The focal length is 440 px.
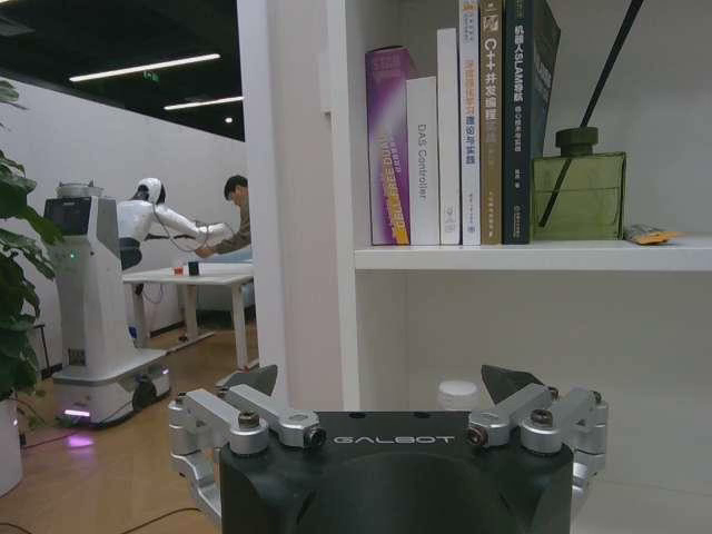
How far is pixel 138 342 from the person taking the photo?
138.54 inches

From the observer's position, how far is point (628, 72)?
0.535 metres

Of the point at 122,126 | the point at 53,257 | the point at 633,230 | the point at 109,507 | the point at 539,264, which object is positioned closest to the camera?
the point at 539,264

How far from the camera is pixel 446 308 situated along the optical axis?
25.44 inches

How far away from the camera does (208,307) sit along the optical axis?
478.1cm

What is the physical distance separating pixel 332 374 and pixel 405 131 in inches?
16.95

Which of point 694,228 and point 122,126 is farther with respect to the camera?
point 122,126

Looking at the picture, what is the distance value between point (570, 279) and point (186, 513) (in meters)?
1.748

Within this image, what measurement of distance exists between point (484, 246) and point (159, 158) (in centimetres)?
474.7

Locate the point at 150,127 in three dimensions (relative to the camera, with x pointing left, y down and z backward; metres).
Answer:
(2.085, -1.464, -4.406)

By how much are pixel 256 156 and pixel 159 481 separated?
1794 mm

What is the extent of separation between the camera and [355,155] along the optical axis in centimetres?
42.8

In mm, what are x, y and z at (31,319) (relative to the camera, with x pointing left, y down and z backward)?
(1399, 209, -1867)

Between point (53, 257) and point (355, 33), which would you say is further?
point (53, 257)

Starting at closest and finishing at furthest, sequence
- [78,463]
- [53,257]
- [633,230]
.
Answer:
[633,230] → [78,463] → [53,257]

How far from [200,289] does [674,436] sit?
463.6 centimetres

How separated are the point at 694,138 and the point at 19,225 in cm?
367.6

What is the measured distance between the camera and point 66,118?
3.634 metres

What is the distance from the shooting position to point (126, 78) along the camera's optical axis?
6.534 metres

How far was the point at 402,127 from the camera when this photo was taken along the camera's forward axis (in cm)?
45.2

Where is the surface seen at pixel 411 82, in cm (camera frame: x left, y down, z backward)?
(-5.6, -19.2, -44.3)

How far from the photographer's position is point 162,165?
4515 mm

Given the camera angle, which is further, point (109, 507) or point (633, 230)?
point (109, 507)
